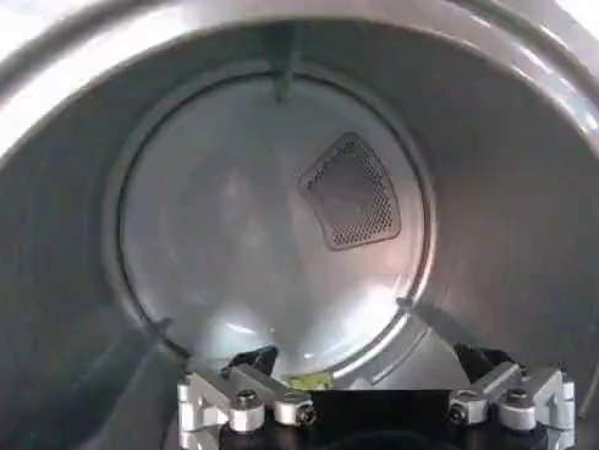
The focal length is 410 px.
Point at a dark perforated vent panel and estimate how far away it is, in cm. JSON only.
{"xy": [352, 192], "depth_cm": 74.4}
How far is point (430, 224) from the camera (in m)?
0.741
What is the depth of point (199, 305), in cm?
74.0
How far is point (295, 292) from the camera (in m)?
0.773
